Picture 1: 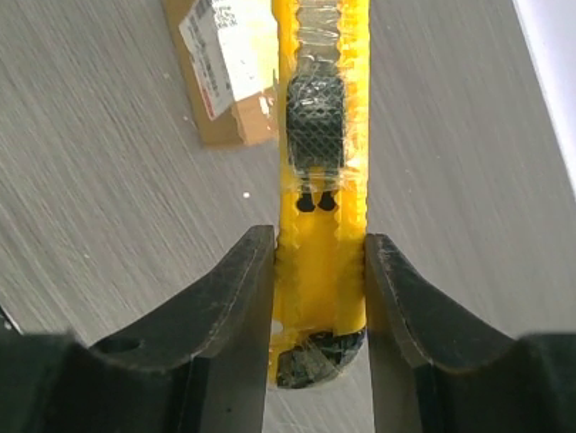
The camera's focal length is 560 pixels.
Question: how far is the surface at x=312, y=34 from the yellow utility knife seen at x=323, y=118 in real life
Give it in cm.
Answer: 2.0 cm

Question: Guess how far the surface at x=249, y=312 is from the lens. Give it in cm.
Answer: 9.4 cm

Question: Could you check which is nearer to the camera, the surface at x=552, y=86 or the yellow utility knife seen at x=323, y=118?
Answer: the yellow utility knife seen at x=323, y=118

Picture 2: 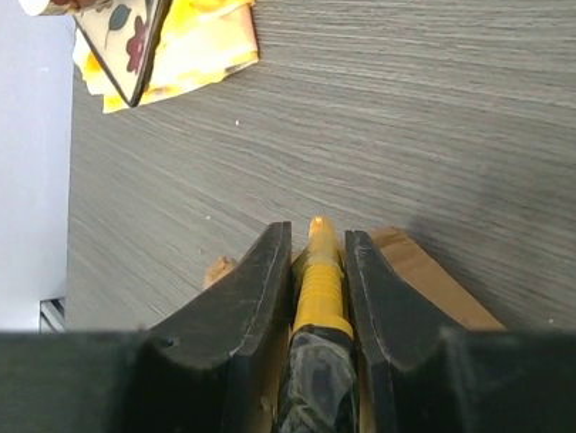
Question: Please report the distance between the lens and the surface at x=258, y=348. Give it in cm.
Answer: 7.2 cm

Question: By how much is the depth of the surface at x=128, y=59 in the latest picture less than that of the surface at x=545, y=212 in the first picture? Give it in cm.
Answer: 35.1 cm

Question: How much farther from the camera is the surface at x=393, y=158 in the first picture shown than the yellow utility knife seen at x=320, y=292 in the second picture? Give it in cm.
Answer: 47.2 cm

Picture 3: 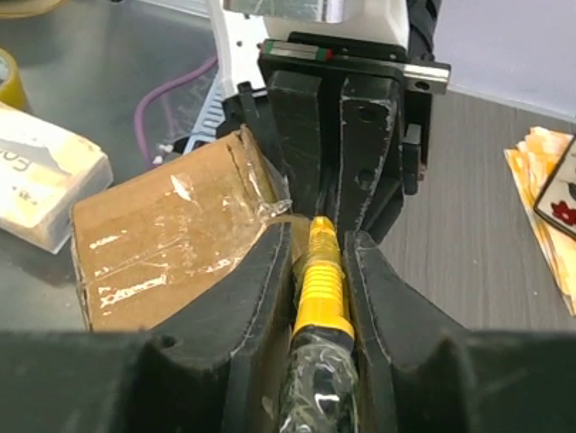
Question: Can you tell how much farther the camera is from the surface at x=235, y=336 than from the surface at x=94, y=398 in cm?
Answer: 4.4 cm

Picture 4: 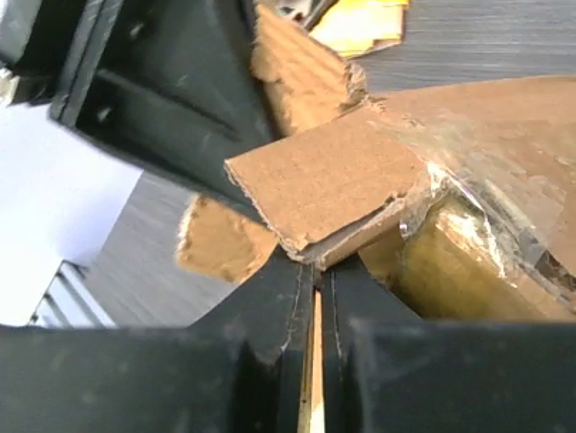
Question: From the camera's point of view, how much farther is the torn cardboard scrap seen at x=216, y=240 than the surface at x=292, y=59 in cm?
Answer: 3.6 cm

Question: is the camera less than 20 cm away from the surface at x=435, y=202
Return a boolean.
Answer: true

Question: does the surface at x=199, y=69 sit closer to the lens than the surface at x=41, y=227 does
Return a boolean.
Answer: true

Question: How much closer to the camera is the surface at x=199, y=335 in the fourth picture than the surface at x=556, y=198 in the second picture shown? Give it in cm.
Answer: 16.2 cm

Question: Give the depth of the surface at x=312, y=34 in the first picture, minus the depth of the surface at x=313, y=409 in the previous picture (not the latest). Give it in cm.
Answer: 5.4 cm

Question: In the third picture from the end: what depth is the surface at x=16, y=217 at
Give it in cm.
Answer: 64.2 cm

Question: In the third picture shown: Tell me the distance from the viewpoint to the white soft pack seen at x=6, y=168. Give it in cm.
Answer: 50.9 cm

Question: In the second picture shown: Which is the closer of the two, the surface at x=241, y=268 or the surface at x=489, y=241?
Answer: the surface at x=241, y=268

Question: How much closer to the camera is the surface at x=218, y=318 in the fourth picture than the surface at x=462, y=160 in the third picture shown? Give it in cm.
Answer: 60.5 cm

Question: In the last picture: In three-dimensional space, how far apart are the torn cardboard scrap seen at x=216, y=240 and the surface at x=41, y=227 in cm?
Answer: 55.3 cm

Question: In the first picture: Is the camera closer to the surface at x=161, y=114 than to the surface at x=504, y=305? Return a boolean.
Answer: true

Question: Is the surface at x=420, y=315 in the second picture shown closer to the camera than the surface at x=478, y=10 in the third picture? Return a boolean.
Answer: true

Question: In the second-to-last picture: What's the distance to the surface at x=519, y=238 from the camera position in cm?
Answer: 63.7 cm

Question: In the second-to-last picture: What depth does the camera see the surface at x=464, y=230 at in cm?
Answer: 63.3 cm

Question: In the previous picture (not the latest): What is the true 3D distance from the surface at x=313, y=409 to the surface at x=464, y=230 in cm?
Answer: 59.5 cm

